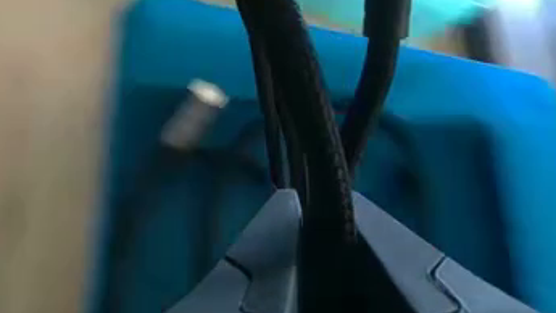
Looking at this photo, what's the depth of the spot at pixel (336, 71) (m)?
That's 0.279 metres.
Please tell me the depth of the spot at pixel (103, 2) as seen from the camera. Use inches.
11.2 inches from the camera.
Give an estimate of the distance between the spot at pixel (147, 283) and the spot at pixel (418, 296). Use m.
I get 0.201 metres.
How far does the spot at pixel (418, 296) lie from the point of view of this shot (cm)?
Around 6.5 centimetres.
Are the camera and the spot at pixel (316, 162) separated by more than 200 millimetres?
no
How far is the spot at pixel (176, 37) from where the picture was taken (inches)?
Around 9.5 inches.
